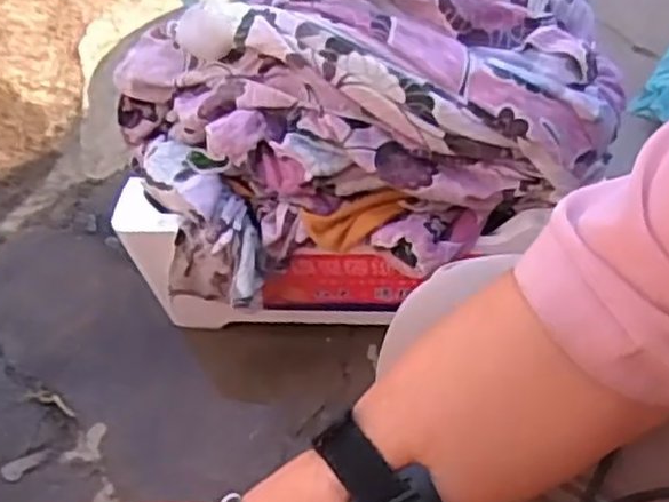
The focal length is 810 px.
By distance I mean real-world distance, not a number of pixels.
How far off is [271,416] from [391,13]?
0.466 m

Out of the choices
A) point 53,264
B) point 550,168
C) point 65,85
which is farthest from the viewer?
point 65,85

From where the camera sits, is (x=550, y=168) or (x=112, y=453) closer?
(x=550, y=168)

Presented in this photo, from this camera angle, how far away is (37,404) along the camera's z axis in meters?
0.984

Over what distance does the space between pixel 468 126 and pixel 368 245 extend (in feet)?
0.605

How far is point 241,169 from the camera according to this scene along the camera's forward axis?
818 mm

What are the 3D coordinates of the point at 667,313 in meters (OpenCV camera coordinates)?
(0.130, 0.025, 0.308)

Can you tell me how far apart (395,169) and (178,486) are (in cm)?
42.1

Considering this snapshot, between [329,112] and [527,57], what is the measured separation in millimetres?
192

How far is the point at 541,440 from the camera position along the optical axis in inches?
13.10

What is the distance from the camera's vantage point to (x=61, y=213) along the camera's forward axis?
46.55 inches

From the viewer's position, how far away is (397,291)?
896 millimetres

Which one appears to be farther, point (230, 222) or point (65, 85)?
point (65, 85)

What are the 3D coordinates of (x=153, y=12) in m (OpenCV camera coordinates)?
(-0.300, -0.399, 1.388)

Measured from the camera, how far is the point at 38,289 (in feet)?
3.580

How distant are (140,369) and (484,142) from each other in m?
0.510

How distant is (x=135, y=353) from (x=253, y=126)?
355 mm

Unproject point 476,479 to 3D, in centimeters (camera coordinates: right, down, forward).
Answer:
(5.9, 9.4, 32.9)

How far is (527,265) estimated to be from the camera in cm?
34.4

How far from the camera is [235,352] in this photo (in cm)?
102.7

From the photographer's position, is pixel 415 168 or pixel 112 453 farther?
pixel 112 453

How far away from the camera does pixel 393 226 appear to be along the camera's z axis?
0.809 meters

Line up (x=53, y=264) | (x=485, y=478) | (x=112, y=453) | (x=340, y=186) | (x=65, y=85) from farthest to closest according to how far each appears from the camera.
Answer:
1. (x=65, y=85)
2. (x=53, y=264)
3. (x=112, y=453)
4. (x=340, y=186)
5. (x=485, y=478)
